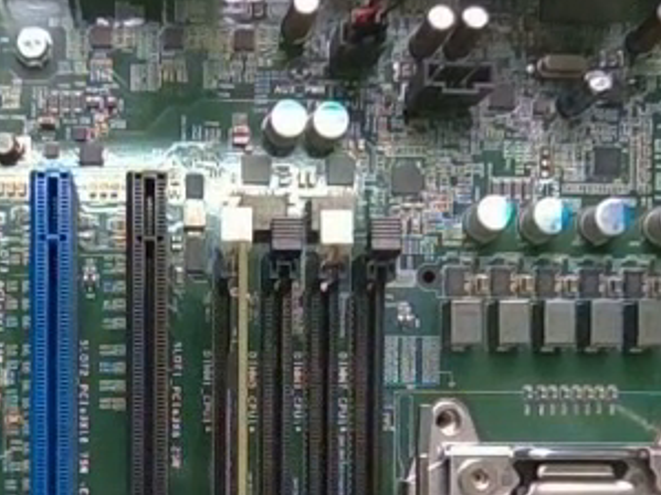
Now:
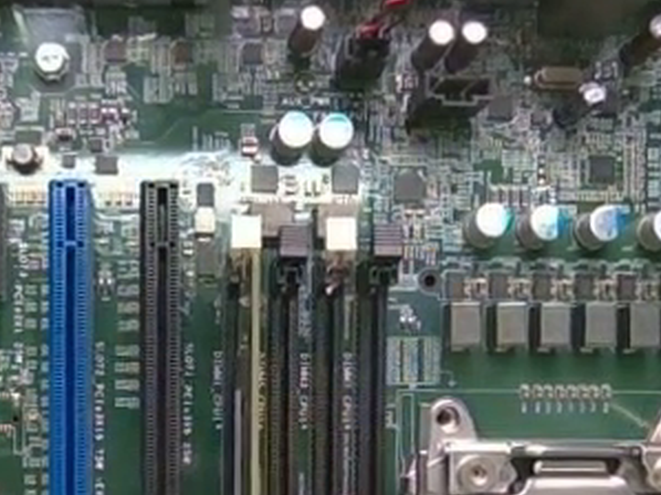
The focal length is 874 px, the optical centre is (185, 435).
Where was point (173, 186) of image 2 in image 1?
[161, 177]
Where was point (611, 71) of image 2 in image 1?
[616, 59]
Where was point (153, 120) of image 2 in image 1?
[140, 109]
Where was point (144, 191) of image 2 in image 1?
[131, 182]
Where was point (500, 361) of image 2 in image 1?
[502, 361]
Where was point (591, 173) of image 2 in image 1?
[596, 165]
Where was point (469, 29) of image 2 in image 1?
[470, 14]
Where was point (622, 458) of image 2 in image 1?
[629, 461]
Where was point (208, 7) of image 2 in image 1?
out of view
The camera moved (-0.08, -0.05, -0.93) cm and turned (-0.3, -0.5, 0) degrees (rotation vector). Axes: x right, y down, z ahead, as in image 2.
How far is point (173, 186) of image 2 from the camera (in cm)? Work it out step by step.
In image 1: (161, 177)
Lens distortion: small
Corrected for the turn = (161, 177) rotated by (0.3, 0.5, 0) degrees = (169, 172)
Parallax in y = 172 - 186 = -14 px
Pixels from centre = 172 - 435 = -263 px
Depth = (focal length · move down - pixels from centre · move ahead) / parallax = (874 · (-0.05) - (-263) · (-0.93)) / (-14) = (-43.7 - 244.59) / (-14) = -288.29 / (-14) = 20.6 cm
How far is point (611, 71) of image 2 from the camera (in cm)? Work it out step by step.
In image 1: (616, 59)
Lens distortion: small
Corrected for the turn = (616, 59) rotated by (0.3, 0.5, 0) degrees = (627, 52)
Parallax in y = 52 - 71 = -19 px
Pixels from centre = 52 - 435 = -383 px
Depth = (focal length · move down - pixels from centre · move ahead) / parallax = (874 · (-0.05) - (-383) · (-0.93)) / (-19) = (-43.7 - 356.19) / (-19) = -399.89 / (-19) = 21.0 cm
